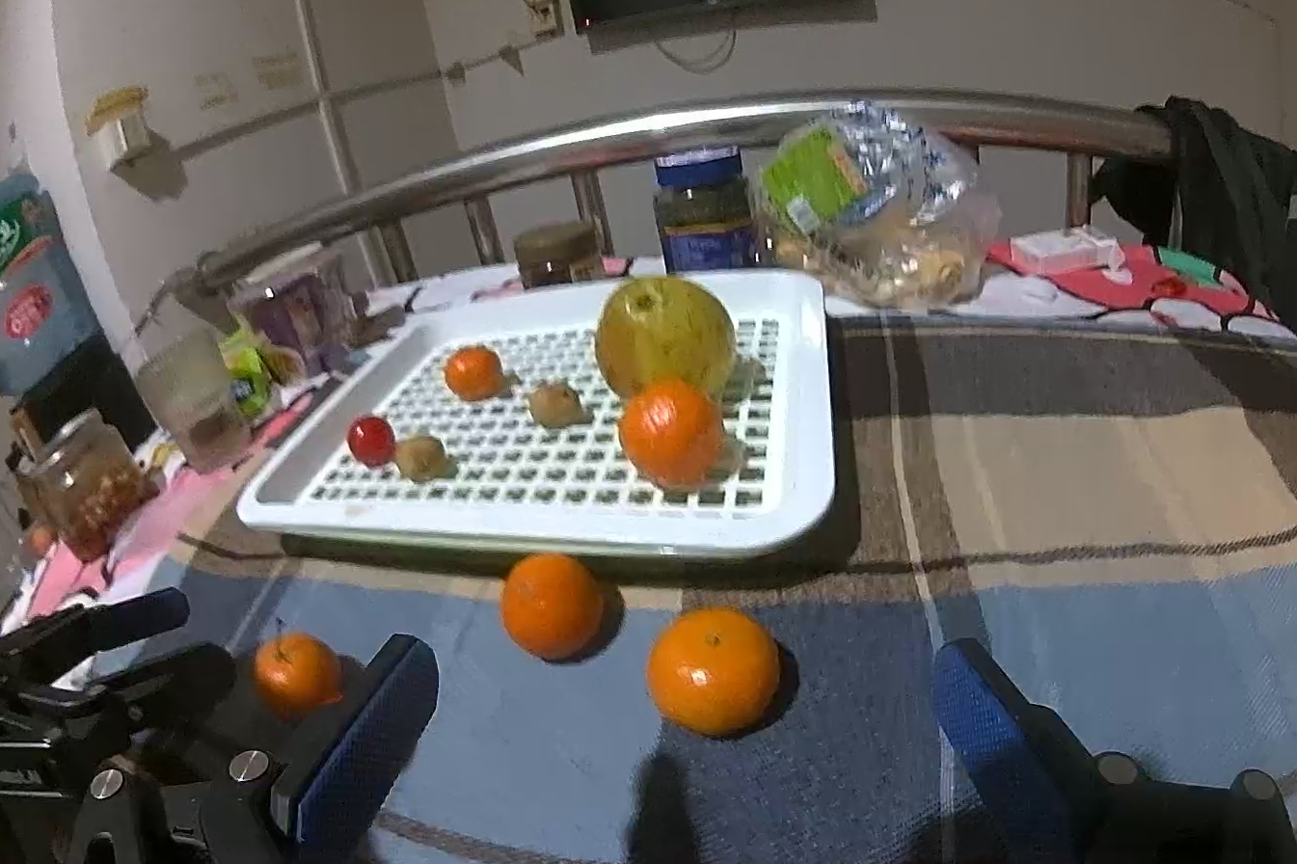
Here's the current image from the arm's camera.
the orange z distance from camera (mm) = 165
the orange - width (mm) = 40
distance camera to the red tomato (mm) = 307
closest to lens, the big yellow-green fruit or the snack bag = big yellow-green fruit
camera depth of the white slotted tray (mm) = 235
